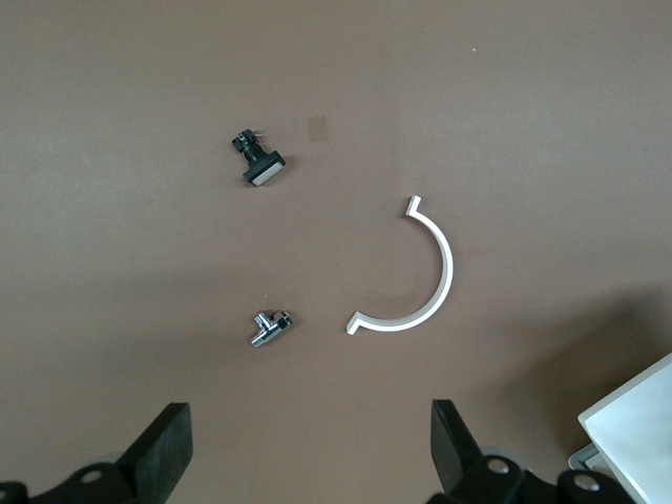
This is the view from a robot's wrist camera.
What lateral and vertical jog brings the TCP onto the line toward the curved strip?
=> 149 millimetres right; 12 millimetres up.
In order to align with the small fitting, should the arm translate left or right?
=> Left.
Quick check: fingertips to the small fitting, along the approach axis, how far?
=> 355 millimetres.
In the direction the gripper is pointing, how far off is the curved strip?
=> 354 millimetres.
